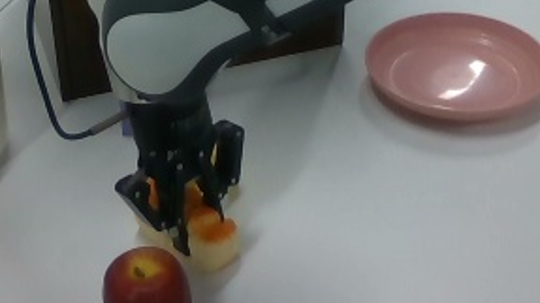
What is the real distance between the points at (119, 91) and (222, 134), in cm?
13.2
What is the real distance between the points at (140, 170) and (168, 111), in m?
0.075
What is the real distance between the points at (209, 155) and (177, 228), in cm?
7.8
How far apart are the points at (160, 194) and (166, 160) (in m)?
0.046
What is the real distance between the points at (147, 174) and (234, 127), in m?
0.102
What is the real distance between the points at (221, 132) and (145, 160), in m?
0.085
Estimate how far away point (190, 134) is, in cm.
101.3
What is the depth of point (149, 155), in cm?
102.9
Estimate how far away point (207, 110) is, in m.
1.026
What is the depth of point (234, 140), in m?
1.078
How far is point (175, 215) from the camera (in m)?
1.060
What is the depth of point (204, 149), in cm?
105.0
